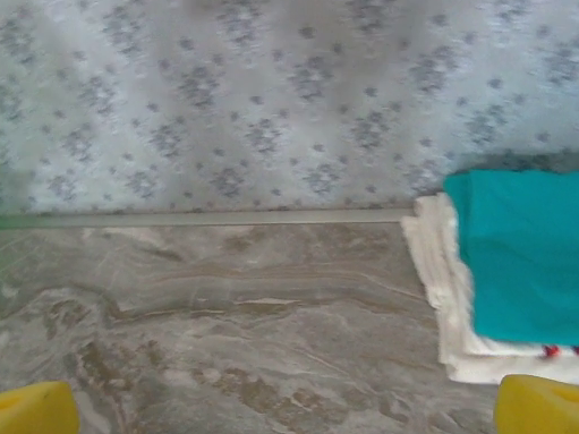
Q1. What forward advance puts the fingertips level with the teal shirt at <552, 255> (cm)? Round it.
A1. Still 27 cm.

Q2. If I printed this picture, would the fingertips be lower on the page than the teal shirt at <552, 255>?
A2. Yes.

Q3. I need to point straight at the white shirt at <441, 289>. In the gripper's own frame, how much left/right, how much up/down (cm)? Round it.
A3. Move the gripper 15 cm to the right and 15 cm down.

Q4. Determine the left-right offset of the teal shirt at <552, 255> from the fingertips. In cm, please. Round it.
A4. Should be 24 cm to the right.

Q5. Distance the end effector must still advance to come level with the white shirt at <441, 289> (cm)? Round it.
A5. 28 cm along the approach axis.

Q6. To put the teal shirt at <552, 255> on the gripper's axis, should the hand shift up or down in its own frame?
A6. For pointing at the teal shirt at <552, 255>, the required vertical shift in the gripper's frame is down.

